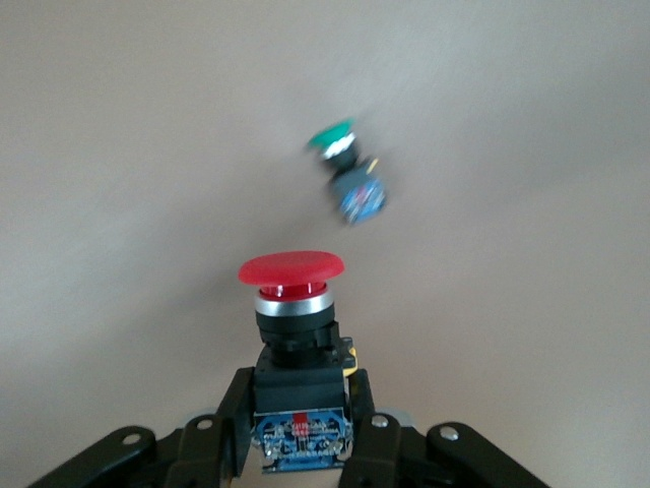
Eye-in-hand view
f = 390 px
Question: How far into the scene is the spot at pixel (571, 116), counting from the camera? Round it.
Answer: Somewhere near 33cm.

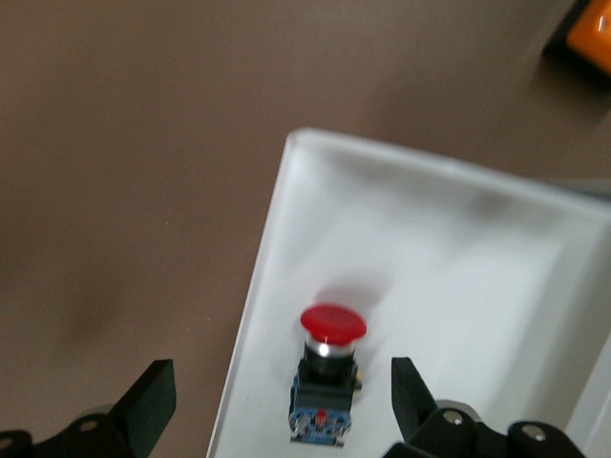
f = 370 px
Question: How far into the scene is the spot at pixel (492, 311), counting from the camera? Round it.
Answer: Somewhere near 25cm.

